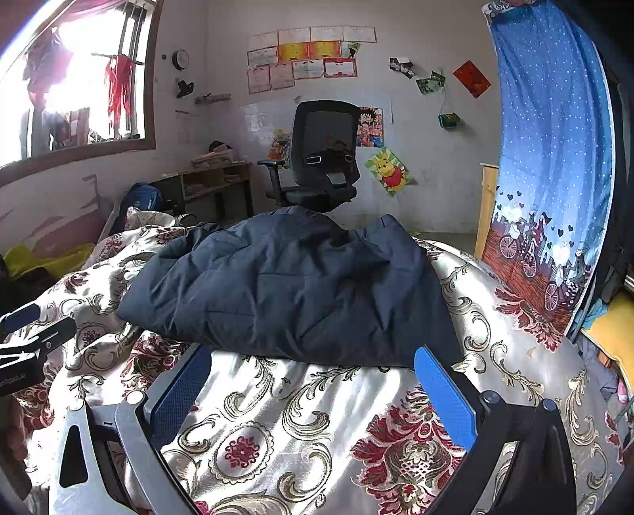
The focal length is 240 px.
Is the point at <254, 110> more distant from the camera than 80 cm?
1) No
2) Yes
2) Yes
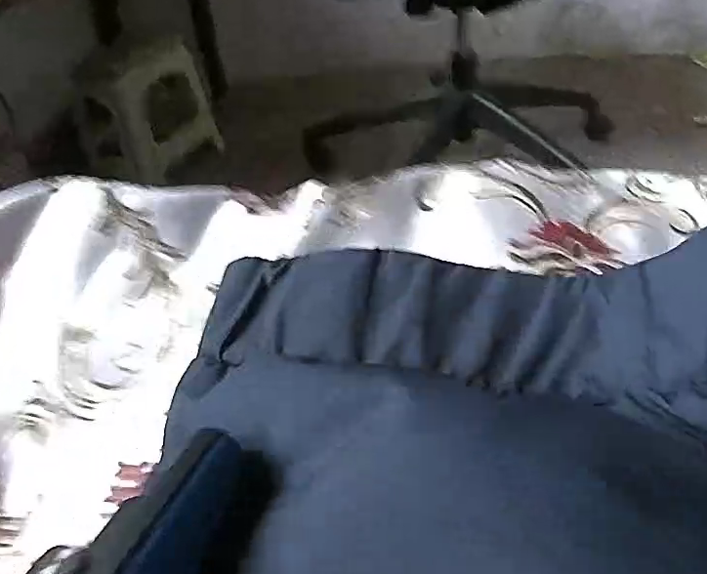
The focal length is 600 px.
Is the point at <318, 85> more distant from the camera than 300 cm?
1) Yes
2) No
2) No
